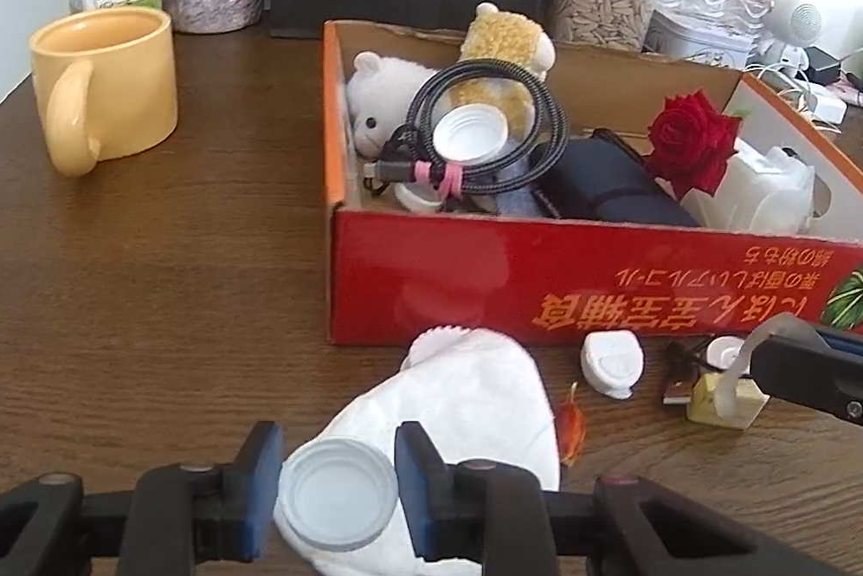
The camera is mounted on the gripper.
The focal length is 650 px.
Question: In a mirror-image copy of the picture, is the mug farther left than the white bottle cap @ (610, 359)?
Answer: no

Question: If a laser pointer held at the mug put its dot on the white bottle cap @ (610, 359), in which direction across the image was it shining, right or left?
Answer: right

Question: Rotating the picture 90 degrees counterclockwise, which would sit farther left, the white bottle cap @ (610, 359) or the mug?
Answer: the mug

